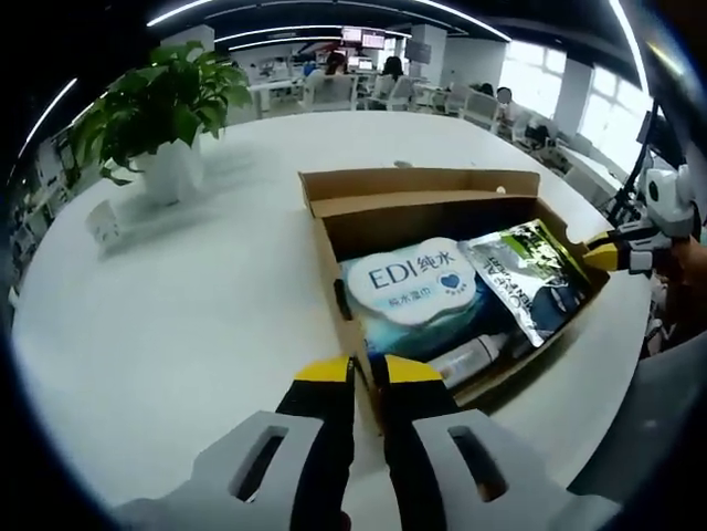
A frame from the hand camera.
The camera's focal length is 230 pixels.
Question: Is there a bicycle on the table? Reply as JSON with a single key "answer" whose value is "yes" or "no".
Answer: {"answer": "no"}

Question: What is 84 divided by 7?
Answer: 12

Question: How far apart are the spot at pixel (550,320) and the white table @ (165,321) in real space, point to point? No need to be exact.
Answer: roughly 15 inches

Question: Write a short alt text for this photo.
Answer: Gripper at an open box in an office

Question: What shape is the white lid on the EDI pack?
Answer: Cloud-shaped

Question: please estimate depth for the white table @ (165,321)
No need to be exact.
Answer: roughly 8 inches

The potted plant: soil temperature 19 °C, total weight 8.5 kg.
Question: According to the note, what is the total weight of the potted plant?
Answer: 8.5 kg

